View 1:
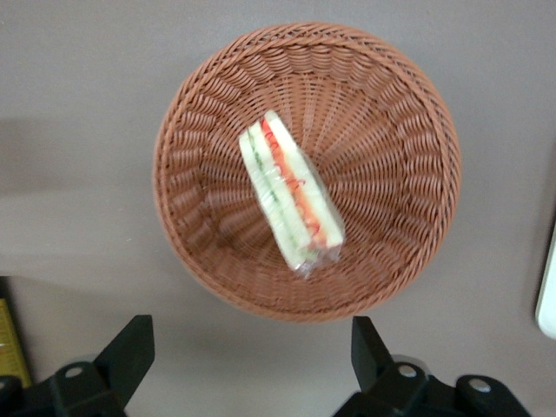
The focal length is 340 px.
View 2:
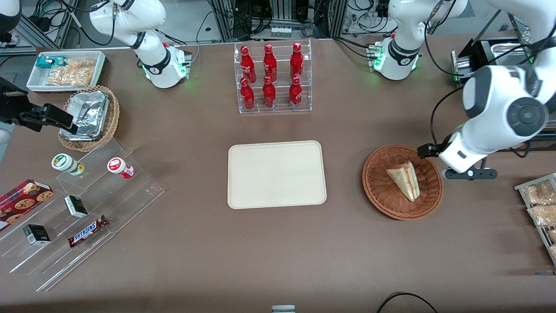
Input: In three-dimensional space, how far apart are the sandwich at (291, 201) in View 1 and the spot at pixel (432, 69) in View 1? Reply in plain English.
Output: Somewhere around 20.4 centimeters.
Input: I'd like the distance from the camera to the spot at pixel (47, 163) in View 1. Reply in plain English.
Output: 38.3 centimeters, roughly.
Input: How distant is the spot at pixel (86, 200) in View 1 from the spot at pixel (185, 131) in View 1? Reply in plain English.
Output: Somewhere around 16.6 centimeters.
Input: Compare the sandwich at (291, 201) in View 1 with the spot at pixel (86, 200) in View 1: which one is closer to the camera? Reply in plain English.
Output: The closer one is the sandwich at (291, 201) in View 1.
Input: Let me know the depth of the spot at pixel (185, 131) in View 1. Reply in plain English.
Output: The spot at pixel (185, 131) in View 1 sits about 32.4 centimeters away.
